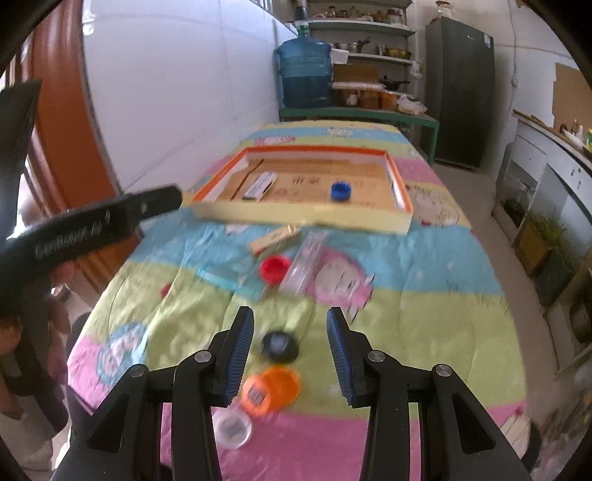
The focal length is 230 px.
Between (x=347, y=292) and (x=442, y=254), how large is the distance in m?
0.138

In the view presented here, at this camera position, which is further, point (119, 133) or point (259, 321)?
point (119, 133)

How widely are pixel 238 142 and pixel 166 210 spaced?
57.9 cm

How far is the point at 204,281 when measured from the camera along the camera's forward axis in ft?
0.774

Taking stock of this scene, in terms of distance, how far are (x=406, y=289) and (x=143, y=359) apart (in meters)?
0.269

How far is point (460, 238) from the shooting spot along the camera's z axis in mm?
253

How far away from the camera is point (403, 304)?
0.195m

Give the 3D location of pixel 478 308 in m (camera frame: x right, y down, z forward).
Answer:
(0.196, 0.058, 0.176)

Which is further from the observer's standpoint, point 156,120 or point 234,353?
point 156,120

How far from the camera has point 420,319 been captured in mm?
181

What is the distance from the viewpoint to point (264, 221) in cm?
29.6

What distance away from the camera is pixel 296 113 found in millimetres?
973

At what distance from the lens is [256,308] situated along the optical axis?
0.209m

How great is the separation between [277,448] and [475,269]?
0.915 feet

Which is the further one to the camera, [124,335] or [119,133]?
[119,133]

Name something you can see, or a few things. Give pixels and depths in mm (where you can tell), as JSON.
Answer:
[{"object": "black lid", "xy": [279, 346], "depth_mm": 167}, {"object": "clear packet", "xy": [305, 265]}, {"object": "orange lid", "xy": [272, 388], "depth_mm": 134}]

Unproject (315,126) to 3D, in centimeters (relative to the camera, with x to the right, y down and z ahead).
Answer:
(7.8, -42.8, 68.4)

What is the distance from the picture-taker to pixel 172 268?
25.4cm
